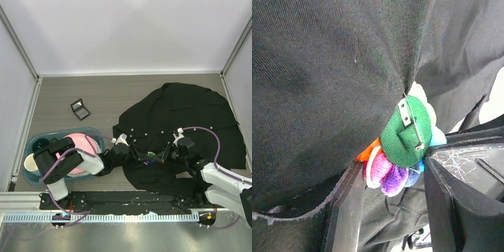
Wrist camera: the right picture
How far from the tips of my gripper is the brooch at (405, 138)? 0.8 inches
